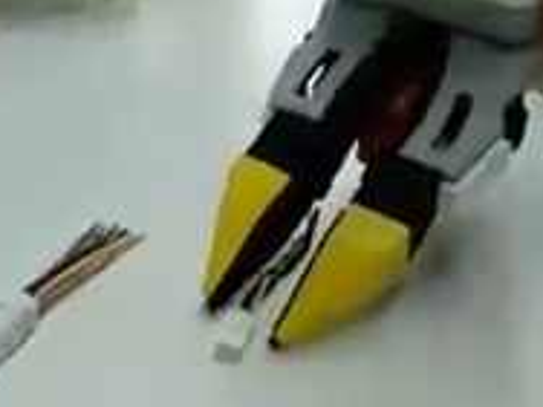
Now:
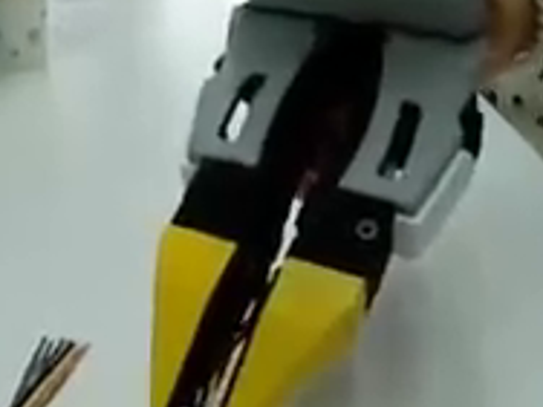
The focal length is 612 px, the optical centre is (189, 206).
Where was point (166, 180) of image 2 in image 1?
[243, 123]
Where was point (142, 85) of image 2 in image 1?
[231, 46]
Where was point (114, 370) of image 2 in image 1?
[163, 264]
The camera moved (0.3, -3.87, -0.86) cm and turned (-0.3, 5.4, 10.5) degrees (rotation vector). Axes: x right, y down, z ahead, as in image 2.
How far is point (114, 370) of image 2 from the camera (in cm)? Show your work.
Match in image 1: (163, 264)
Lens distortion: too large to triangulate
Estimated depth: about 22.0 cm
